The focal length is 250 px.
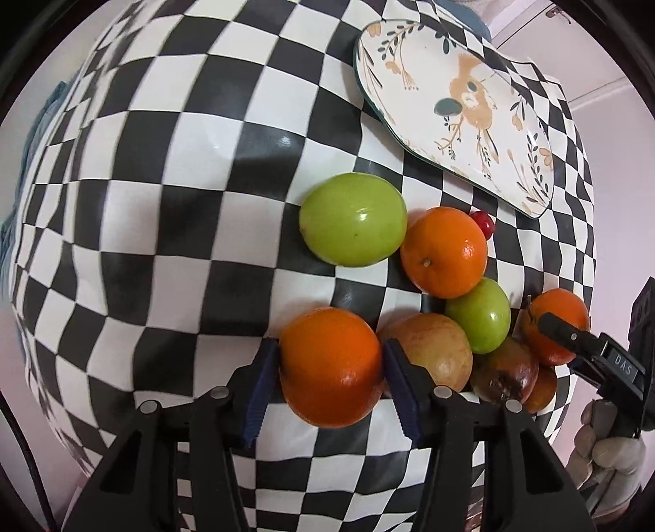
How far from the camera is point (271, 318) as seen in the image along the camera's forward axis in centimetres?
13.7

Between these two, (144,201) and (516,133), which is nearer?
(144,201)

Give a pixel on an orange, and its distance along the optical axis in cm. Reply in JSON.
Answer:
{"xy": [332, 366], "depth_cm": 9.9}

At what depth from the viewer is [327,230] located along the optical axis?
0.400 ft

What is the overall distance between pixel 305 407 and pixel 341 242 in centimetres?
8.0

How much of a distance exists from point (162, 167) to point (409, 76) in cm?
19.9

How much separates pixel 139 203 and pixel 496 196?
268 millimetres

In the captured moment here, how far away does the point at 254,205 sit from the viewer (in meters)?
0.130

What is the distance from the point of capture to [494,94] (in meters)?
0.177

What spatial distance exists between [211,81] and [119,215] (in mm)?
92

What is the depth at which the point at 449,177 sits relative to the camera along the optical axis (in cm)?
17.8

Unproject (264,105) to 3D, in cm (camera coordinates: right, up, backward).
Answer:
(-3.9, 10.2, -11.9)

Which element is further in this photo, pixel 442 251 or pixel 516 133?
pixel 516 133

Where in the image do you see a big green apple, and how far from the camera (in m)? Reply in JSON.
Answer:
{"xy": [354, 219], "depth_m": 0.118}

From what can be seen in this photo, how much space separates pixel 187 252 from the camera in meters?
0.120

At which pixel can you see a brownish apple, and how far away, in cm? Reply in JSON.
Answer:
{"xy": [434, 350], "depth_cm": 12.7}

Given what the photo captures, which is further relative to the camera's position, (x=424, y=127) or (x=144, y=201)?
(x=424, y=127)

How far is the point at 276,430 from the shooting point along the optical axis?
0.134 metres

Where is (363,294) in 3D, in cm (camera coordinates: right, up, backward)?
(2.0, -1.0, -15.5)

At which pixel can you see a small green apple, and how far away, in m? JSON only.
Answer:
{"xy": [481, 315], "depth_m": 0.152}

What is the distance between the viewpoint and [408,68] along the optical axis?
0.152 m

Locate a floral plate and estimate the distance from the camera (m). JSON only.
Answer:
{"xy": [455, 107], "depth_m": 0.170}
